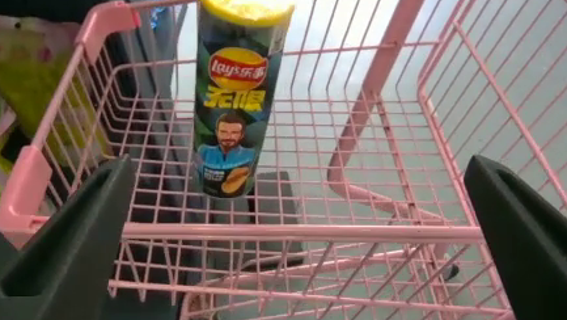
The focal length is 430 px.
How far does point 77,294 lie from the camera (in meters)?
0.083

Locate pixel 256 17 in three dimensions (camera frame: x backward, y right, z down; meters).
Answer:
(-0.265, -0.017, -0.086)

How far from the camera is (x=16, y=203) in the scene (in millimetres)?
246

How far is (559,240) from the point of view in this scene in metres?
0.090

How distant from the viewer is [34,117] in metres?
0.476

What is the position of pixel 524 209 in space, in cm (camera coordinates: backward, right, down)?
(-9.7, 5.4, 1.1)

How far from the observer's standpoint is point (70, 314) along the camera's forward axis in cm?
7.9

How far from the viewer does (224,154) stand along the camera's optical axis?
34.8 centimetres

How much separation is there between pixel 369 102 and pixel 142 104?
0.273 metres

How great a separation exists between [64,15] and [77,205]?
1.442ft

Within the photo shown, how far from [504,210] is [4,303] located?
104mm

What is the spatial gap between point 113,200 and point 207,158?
25.1 cm

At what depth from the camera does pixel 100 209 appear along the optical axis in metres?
0.096

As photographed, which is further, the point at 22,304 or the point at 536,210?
the point at 536,210

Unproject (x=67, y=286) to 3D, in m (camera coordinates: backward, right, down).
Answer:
(-0.078, -0.041, 0.024)

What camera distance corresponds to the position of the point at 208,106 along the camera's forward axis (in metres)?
0.319

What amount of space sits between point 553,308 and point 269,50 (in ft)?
0.772

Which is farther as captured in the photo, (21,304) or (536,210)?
(536,210)

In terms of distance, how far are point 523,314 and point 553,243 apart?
0.67 inches

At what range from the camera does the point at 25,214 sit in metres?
0.254
